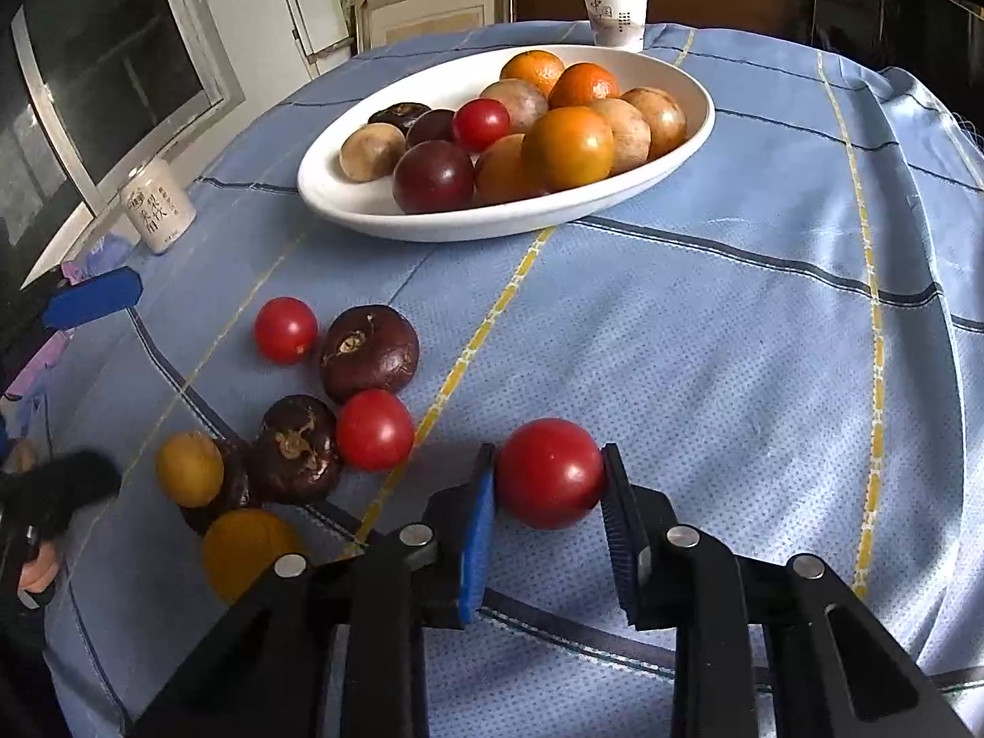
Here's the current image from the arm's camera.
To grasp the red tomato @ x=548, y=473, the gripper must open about 1.1 inches.
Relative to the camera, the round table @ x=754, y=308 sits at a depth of 6.2 inches.
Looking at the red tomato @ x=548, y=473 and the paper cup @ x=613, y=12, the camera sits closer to the red tomato.
